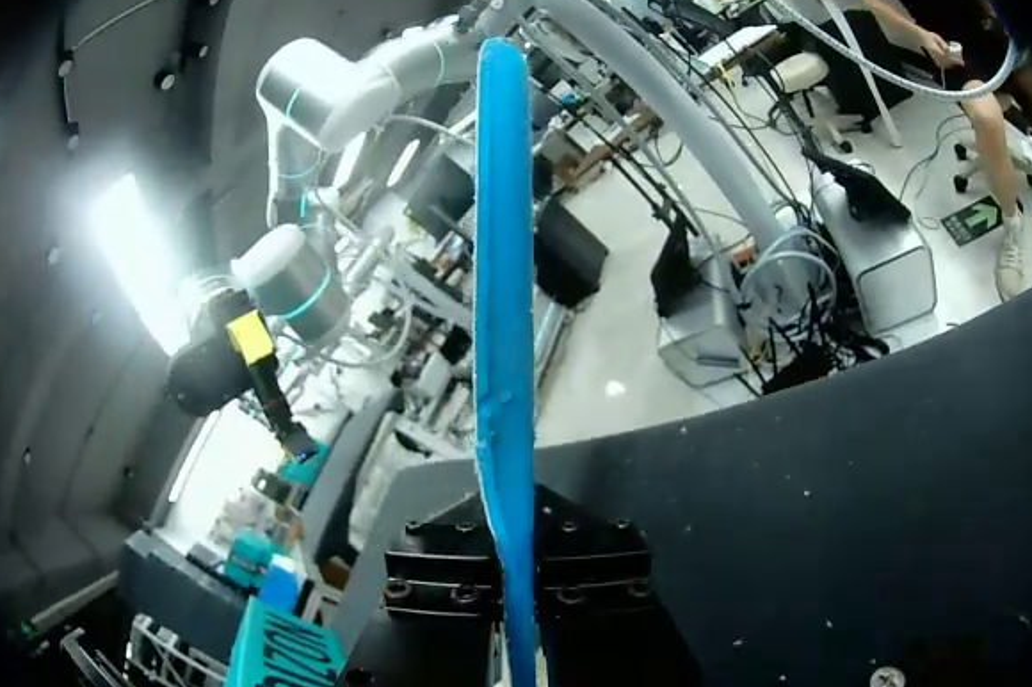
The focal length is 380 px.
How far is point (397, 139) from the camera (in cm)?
453.2
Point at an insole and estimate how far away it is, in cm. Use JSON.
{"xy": [506, 365], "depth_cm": 7.5}
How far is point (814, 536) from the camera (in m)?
0.117
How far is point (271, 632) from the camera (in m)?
0.321
